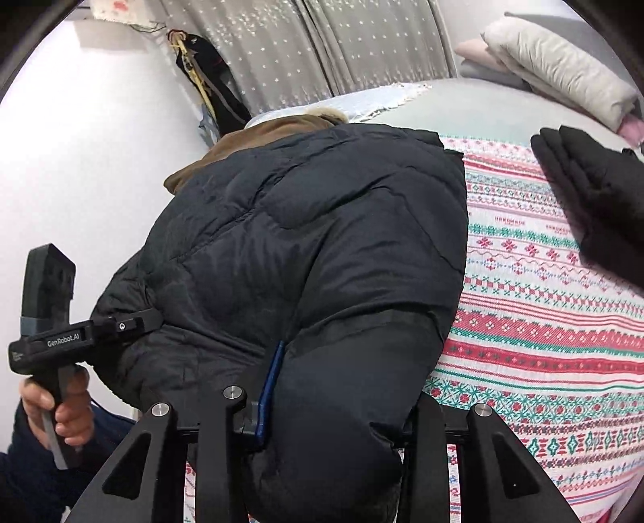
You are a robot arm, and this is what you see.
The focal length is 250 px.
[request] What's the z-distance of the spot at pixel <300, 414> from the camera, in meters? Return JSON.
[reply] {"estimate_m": 0.076}
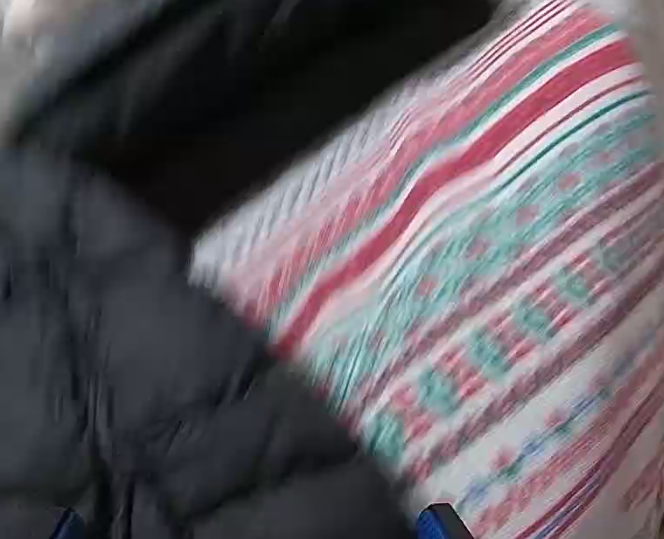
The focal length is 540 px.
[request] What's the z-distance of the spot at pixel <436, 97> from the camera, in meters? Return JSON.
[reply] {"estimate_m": 0.240}
